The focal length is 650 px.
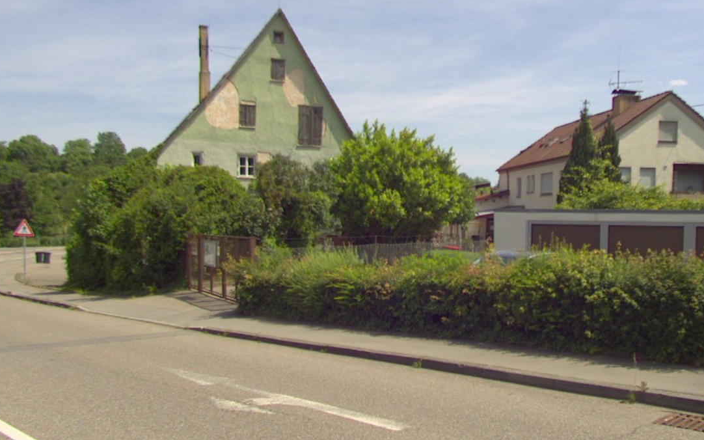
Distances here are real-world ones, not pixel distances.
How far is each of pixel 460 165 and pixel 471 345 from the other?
20.7 m

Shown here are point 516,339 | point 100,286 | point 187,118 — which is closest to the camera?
point 516,339

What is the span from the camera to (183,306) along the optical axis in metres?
16.9

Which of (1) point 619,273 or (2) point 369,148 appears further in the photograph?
(2) point 369,148

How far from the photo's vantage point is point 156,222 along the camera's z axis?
20.9m

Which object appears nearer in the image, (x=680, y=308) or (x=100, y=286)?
(x=680, y=308)

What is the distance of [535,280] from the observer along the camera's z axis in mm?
8495

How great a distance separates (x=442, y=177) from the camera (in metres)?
26.8

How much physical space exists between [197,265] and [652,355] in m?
15.4

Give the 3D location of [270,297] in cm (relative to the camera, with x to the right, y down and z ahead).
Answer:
(-169, 158, 1374)

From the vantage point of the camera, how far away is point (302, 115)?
108 feet

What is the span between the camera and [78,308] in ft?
62.5

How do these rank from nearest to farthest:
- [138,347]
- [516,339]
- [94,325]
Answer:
[516,339], [138,347], [94,325]

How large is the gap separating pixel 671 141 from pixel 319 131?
768 inches

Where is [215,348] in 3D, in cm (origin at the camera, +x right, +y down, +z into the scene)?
(-216, 199, 1047)

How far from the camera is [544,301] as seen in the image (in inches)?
336

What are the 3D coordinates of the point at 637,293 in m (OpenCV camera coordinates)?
(3.42, 0.85, 7.49)

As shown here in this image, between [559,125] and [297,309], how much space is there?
4092cm

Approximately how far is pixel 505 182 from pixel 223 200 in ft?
101

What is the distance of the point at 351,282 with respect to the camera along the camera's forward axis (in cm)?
1165

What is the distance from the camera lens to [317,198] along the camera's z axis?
23435 mm

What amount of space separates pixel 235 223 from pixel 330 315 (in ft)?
34.1
